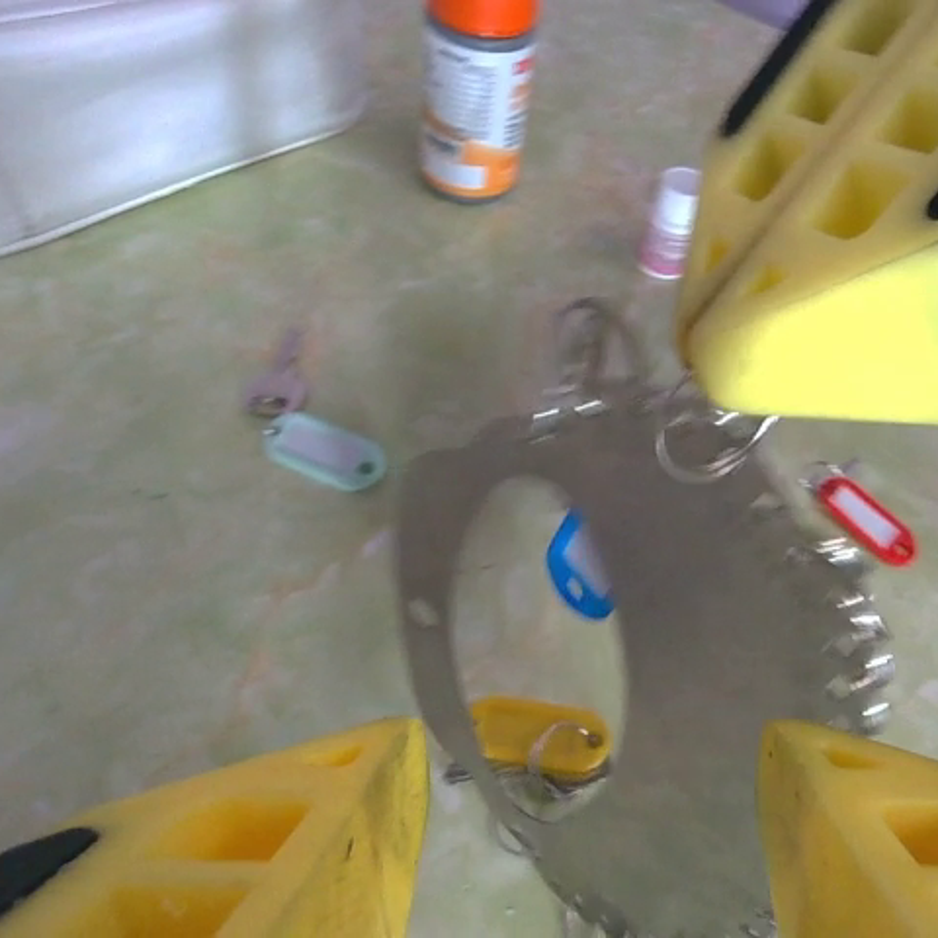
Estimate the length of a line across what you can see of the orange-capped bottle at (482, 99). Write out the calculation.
Physical span ≈ 5.0 cm
Edge pixels: (426, 97), (528, 102)
Span in the image = √((528 - 426)² + (102 - 97)²) = 102 px
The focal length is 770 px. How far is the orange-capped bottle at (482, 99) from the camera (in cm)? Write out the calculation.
Depth = focal length × physical span / span in the image = 770 × 5.0 / 102 = 37.7 cm
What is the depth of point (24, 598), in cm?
24.9
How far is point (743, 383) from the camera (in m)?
0.109
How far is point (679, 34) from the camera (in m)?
0.593
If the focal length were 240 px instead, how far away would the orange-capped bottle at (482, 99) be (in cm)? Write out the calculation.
Depth = focal length × physical span / span in the image = 240 × 5.0 / 102 = 11.8 cm
